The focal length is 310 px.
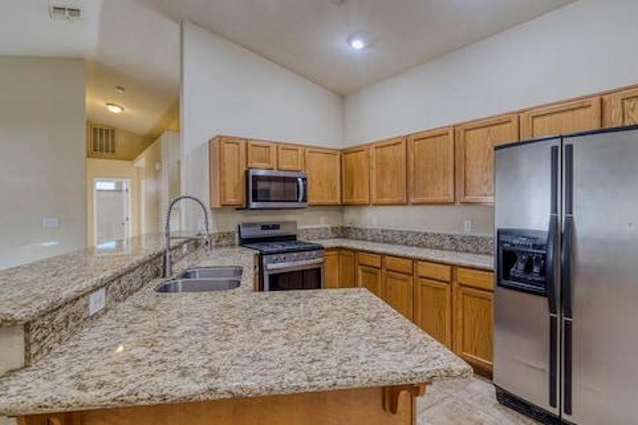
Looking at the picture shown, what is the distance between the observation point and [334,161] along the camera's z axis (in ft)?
13.7

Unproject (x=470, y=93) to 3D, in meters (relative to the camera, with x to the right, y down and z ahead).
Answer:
(1.48, -1.18, 3.22)

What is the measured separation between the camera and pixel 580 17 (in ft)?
8.47

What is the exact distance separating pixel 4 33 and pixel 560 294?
565cm

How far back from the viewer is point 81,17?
3.10 metres

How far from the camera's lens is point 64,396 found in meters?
0.64

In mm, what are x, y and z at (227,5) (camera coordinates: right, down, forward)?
(-898, -1991, 2932)

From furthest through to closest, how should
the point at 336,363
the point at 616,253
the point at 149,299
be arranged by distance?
the point at 616,253 > the point at 149,299 > the point at 336,363

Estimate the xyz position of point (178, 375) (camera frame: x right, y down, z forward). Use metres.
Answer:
(-0.35, 0.40, 0.75)

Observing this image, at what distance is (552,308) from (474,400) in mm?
885

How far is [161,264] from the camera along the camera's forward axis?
1886 millimetres

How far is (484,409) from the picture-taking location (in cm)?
226

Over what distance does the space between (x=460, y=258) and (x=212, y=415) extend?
249cm

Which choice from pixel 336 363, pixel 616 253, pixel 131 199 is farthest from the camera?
pixel 131 199

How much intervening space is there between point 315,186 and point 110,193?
20.9 feet

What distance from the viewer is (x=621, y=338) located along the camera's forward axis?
1.82 metres

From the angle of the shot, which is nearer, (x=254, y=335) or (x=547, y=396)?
(x=254, y=335)

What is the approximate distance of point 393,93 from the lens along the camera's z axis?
388 centimetres

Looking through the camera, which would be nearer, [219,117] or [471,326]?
[471,326]

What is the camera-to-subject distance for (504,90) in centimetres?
301

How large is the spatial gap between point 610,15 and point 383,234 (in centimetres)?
266

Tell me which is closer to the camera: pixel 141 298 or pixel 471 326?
pixel 141 298

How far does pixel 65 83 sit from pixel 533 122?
527 cm
